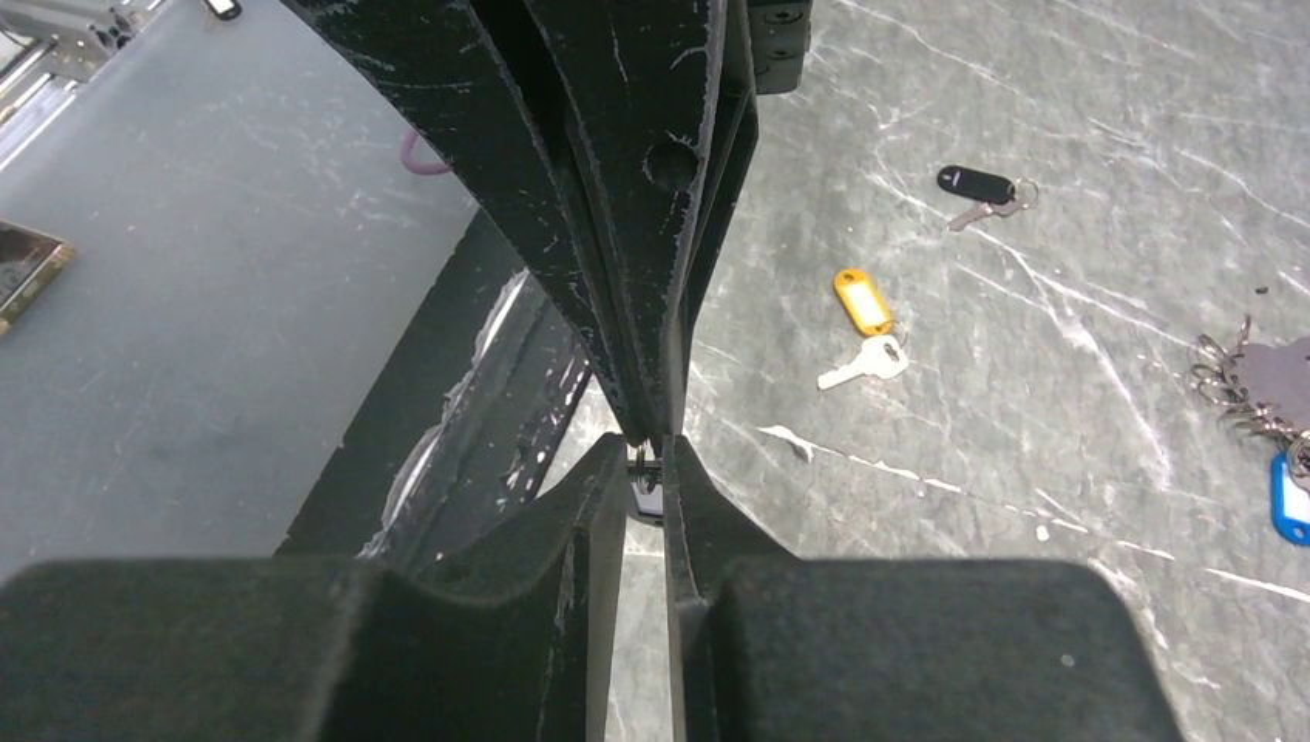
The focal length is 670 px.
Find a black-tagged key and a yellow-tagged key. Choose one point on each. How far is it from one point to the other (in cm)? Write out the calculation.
Black-tagged key: pixel (961, 181), depth ≈ 43.8 cm
Yellow-tagged key: pixel (861, 300), depth ≈ 40.1 cm
Gap across the image ≈ 11.3 cm
Depth gap = 43.8 − 40.1 = 3.7 cm
Straight-line distance = √(gap across the image² + depth gap²) = √(11.3² + 3.7²) = 11.9 cm
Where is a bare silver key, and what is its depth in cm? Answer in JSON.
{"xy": [879, 362], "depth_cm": 38.6}
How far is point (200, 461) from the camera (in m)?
0.386
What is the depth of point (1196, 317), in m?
0.386
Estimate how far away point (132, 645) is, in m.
0.031
